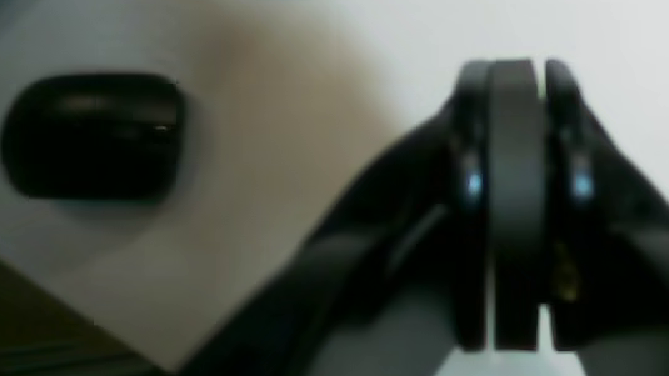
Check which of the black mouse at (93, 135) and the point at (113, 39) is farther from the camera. The point at (113, 39)
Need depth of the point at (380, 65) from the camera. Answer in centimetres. 30.6 cm
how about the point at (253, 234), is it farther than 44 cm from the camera No
